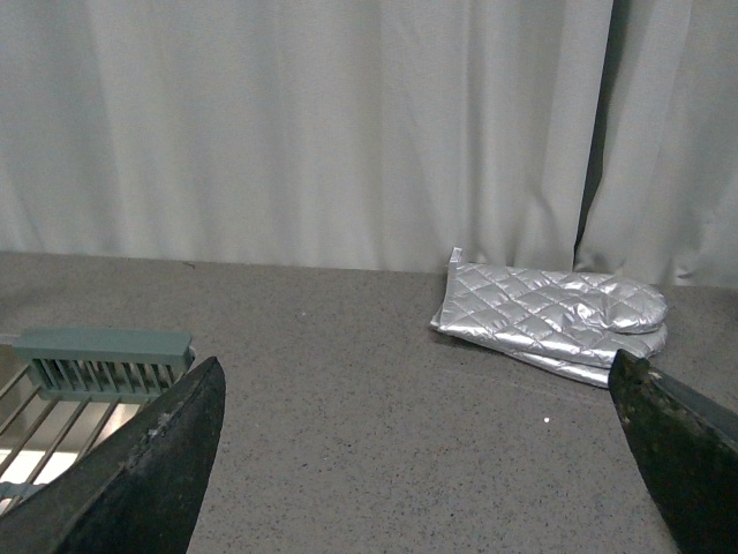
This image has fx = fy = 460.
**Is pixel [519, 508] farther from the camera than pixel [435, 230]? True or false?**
False

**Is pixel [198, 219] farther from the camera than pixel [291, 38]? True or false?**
True

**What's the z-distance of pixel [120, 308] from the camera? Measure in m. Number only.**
0.571

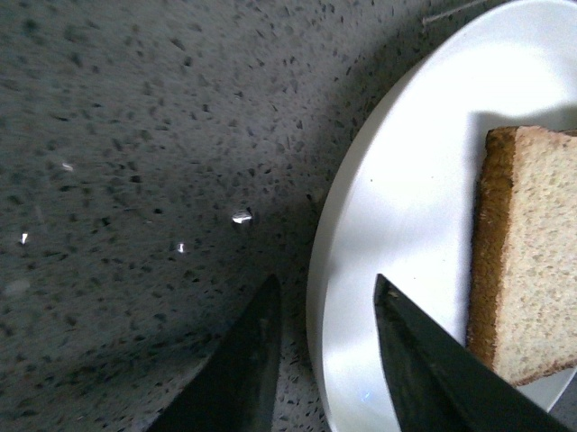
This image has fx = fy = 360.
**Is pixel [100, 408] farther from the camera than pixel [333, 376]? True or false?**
False

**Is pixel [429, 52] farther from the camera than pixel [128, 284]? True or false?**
True

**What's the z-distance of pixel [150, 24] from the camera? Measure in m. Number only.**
0.082

